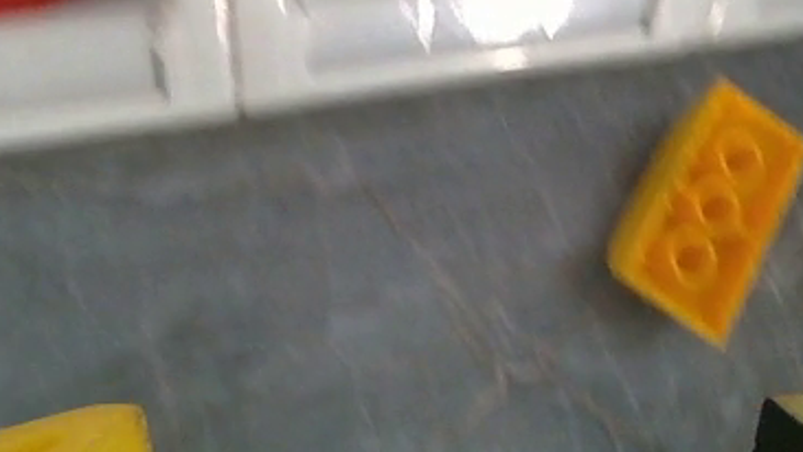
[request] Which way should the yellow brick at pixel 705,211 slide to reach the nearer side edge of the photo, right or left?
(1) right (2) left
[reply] 1
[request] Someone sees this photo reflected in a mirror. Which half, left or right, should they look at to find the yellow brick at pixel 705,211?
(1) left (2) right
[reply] 1
